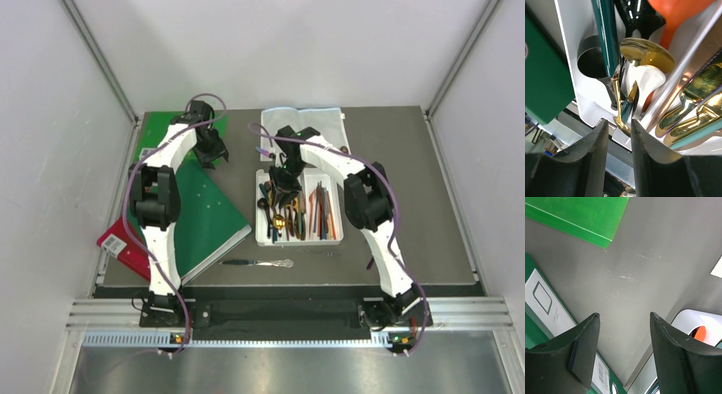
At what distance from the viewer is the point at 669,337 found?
0.291 ft

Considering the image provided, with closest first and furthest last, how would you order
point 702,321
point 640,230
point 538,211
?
1. point 538,211
2. point 640,230
3. point 702,321

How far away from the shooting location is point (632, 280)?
200 mm

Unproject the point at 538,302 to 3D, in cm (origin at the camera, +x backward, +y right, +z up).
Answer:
(-13.2, -7.0, -0.6)

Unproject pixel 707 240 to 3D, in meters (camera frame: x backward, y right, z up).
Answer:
(-0.195, 0.103, 0.067)

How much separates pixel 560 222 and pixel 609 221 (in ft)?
0.147

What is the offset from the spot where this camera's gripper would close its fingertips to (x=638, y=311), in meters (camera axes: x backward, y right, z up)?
(-0.080, 0.020, -0.003)

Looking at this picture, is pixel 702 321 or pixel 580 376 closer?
pixel 580 376

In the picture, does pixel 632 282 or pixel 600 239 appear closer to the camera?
pixel 600 239

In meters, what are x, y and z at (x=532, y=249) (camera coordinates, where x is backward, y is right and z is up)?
(-0.154, -0.088, 0.044)

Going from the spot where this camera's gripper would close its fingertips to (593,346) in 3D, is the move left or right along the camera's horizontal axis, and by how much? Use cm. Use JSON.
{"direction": "left", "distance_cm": 2.3}

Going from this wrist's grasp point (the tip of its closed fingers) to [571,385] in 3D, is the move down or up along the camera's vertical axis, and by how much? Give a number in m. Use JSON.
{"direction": "down", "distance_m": 0.023}

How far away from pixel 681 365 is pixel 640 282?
14.6cm

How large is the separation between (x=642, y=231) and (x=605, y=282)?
0.071 metres

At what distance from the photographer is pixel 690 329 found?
221mm

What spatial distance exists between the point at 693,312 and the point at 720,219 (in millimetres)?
129

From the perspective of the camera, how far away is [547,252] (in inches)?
6.23

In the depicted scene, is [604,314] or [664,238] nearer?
[664,238]

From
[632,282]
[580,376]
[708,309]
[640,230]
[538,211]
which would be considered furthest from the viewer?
[708,309]

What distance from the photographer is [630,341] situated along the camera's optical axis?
260 millimetres

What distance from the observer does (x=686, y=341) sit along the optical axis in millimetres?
83

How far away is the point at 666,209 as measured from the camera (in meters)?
0.164

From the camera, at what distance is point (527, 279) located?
0.423 feet

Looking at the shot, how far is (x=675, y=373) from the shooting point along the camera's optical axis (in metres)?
0.073

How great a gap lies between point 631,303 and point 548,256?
0.116 m

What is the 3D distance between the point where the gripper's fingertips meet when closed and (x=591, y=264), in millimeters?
70

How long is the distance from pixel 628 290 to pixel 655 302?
0.159ft
